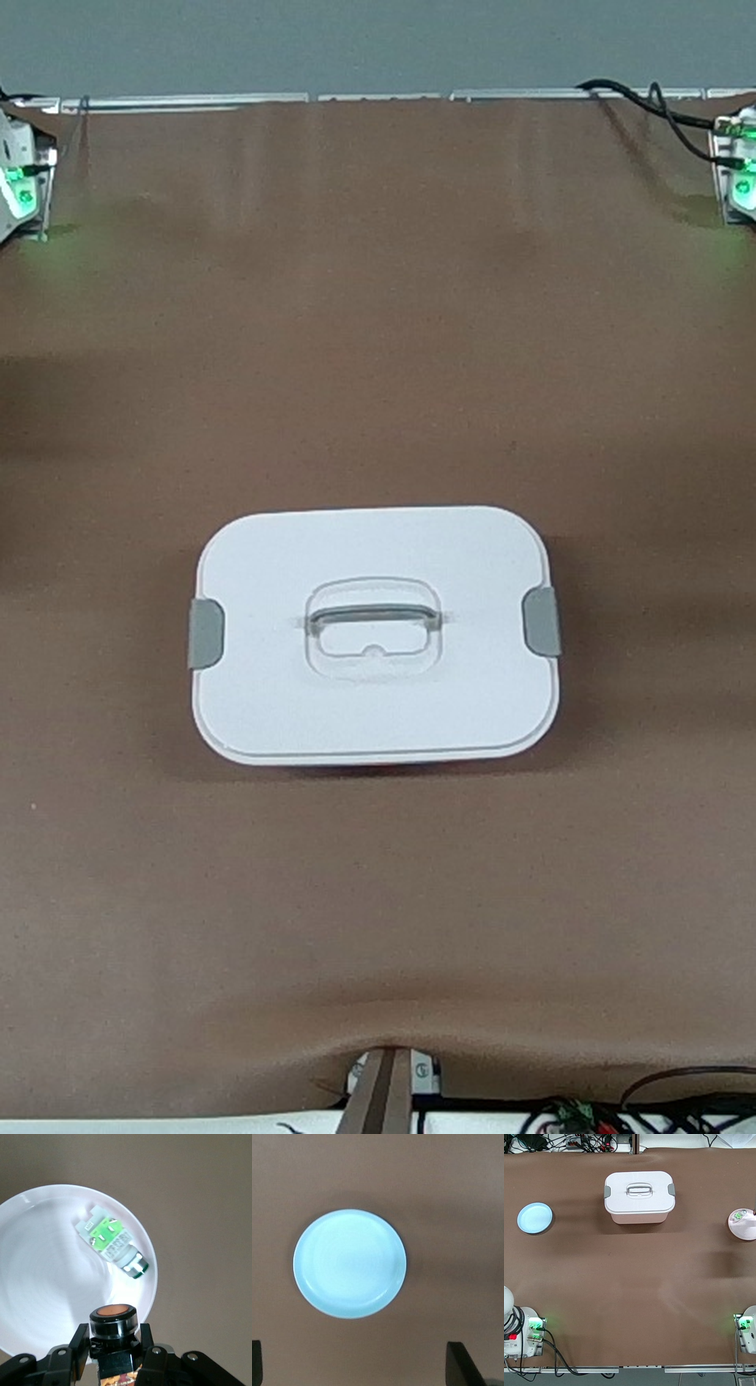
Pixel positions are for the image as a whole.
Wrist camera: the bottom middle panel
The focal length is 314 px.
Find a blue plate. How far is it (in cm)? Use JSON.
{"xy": [348, 1263], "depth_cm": 52.9}
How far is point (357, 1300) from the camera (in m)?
0.54
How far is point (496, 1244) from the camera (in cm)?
54.4
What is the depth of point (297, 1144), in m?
0.49
